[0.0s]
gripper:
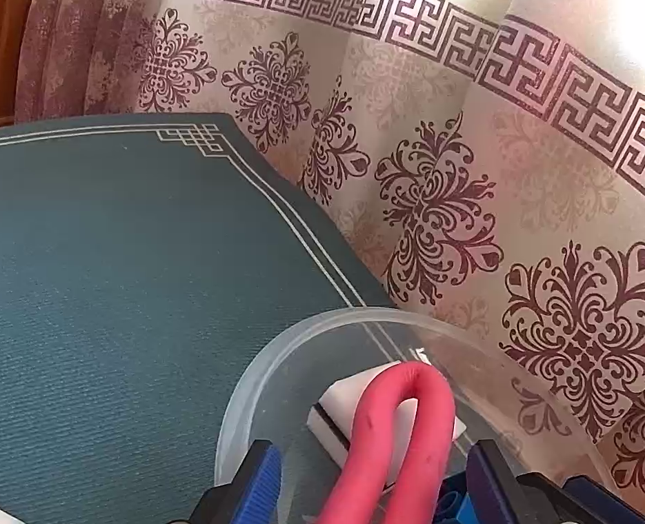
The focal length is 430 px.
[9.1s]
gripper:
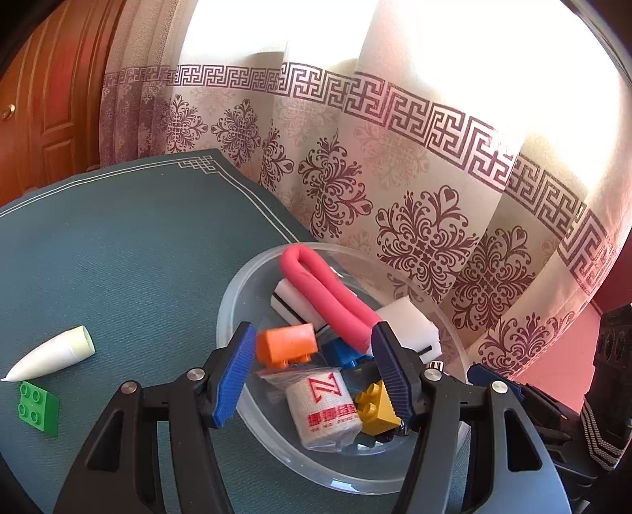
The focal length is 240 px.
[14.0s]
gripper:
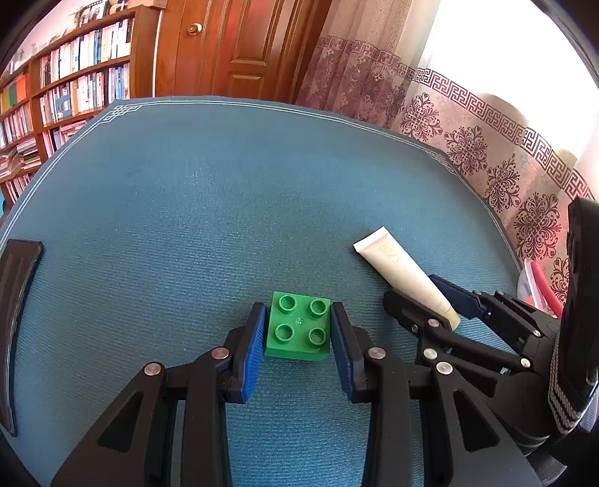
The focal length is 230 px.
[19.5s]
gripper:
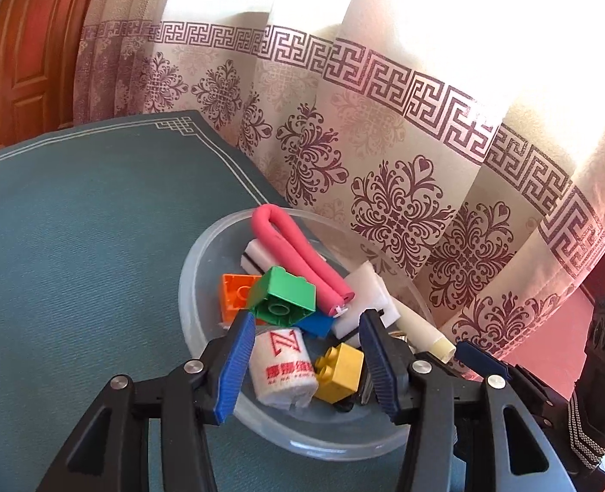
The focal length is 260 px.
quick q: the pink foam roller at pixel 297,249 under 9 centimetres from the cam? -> nope
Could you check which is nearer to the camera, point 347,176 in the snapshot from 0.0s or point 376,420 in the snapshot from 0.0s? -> point 376,420 in the snapshot from 0.0s
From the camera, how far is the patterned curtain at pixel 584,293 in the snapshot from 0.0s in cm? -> approximately 20.1 centimetres
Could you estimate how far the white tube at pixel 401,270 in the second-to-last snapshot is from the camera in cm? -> approximately 15.4 centimetres
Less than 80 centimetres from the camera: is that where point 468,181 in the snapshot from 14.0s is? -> yep
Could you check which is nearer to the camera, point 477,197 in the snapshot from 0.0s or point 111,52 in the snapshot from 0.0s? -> point 477,197 in the snapshot from 0.0s
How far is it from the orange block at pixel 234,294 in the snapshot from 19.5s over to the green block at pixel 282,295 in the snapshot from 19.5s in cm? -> approximately 4.6 centimetres
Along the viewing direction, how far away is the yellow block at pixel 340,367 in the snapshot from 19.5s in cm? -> approximately 15.5 centimetres
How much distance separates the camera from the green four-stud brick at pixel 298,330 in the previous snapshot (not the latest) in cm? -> approximately 10.8 centimetres
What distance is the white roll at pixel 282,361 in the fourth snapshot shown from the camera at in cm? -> approximately 13.7 centimetres
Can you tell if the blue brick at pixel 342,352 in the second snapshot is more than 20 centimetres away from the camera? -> nope
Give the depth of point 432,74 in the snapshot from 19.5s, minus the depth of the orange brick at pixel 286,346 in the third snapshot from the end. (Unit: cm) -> 2.6 centimetres
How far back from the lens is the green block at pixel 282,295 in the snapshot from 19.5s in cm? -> approximately 14.8 centimetres
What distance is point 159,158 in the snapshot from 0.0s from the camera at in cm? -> approximately 36.1 centimetres
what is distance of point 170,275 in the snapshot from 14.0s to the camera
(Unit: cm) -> approximately 12.8 centimetres
